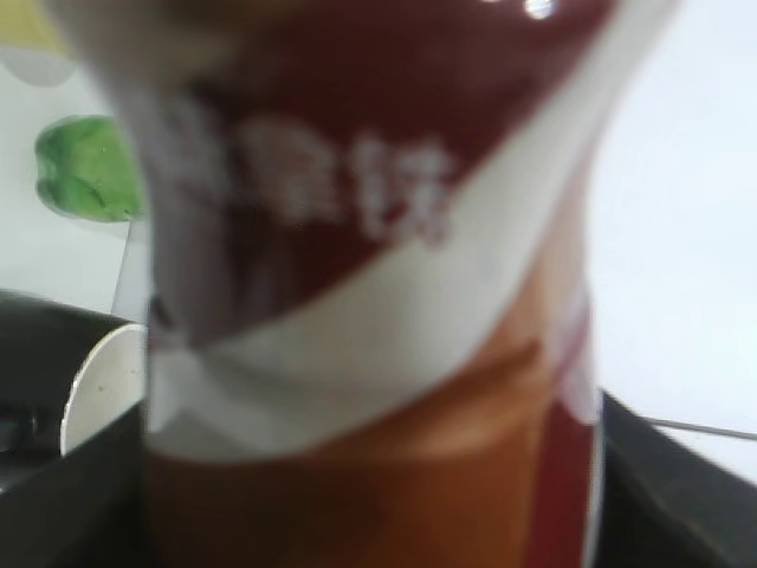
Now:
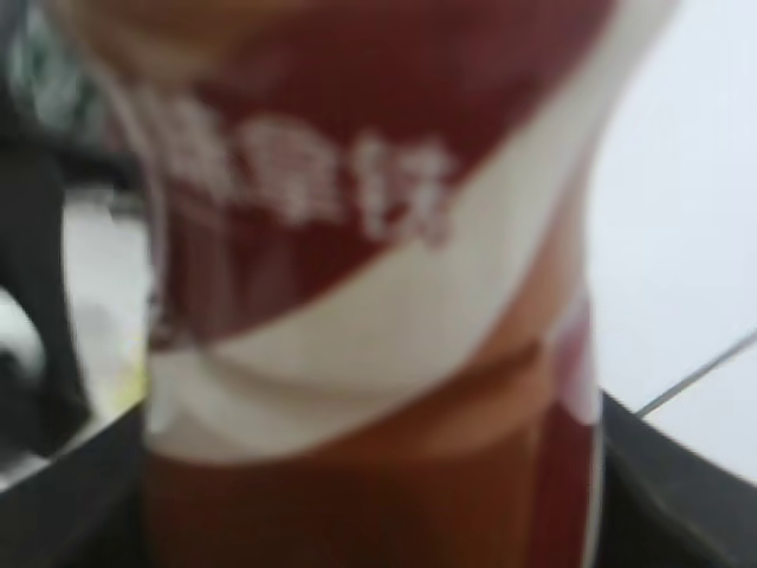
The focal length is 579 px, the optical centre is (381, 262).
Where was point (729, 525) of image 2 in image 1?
on the gripper
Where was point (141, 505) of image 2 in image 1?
on the gripper
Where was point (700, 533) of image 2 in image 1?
on the gripper
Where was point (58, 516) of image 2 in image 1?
on the gripper
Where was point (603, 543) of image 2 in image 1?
on the gripper
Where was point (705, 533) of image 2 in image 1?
on the gripper
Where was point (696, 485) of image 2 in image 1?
on the gripper
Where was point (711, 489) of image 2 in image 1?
on the gripper
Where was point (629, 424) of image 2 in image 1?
on the gripper
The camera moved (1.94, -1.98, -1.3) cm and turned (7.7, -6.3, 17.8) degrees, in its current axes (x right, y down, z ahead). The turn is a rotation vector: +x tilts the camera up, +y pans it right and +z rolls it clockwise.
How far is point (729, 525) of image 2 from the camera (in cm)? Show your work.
Match in image 1: it moves with the camera, so can't triangulate
Depth by eye ≈ 6.0 cm
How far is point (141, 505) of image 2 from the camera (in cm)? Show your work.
Match in image 1: it moves with the camera, so can't triangulate
Depth by eye ≈ 7.0 cm
